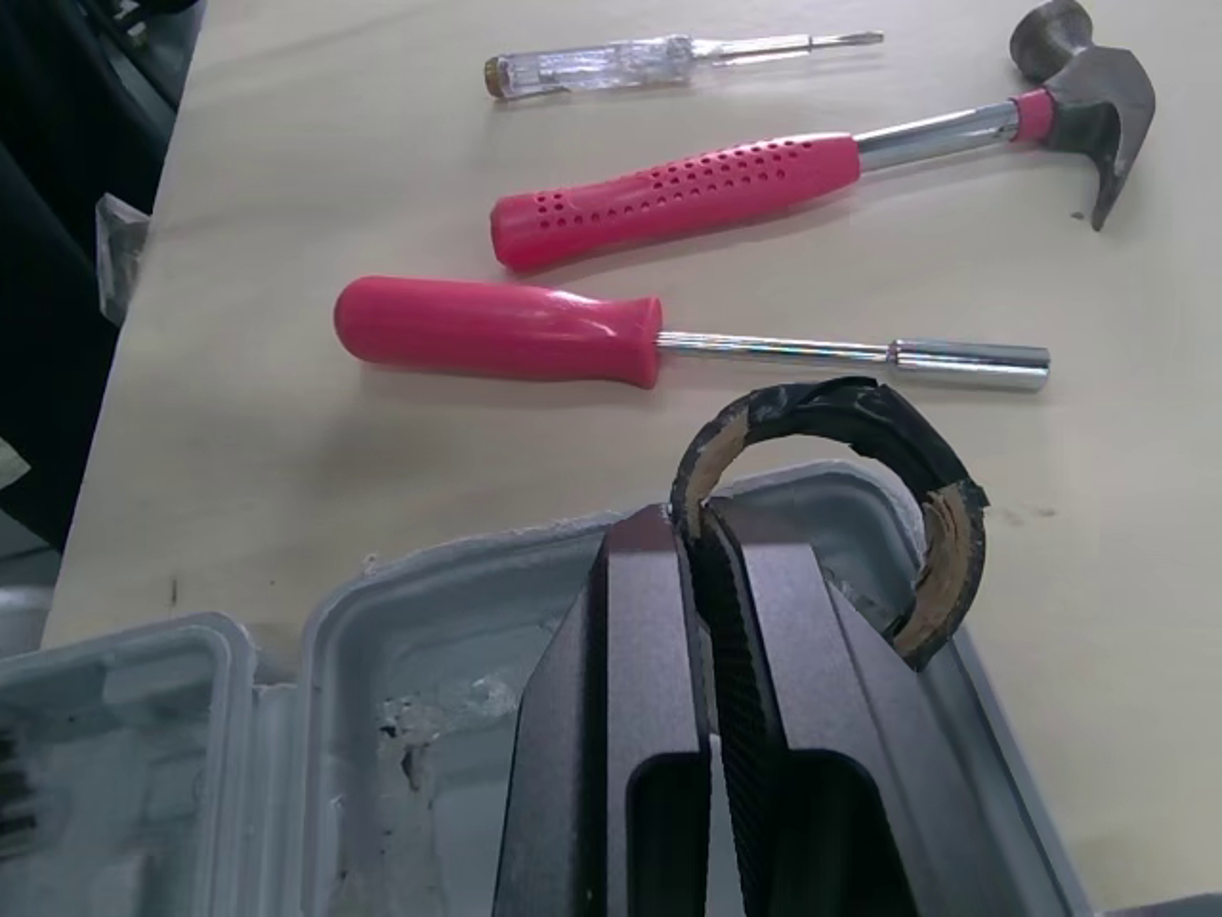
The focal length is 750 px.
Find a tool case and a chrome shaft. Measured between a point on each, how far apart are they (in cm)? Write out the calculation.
Tool case: pixel (184, 778), depth: about 15.6 cm
Chrome shaft: pixel (1012, 367), depth: about 17.9 cm
Gap across the image: about 20.7 cm
Depth gap = 17.9 - 15.6 = 2.3 cm
Distance = sqrt(gap across the image^2 + depth gap^2) = sqrt(20.7^2 + 2.3^2) = 20.8 cm
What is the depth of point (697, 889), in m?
0.06
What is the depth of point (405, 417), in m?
0.21
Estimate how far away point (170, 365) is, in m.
0.24
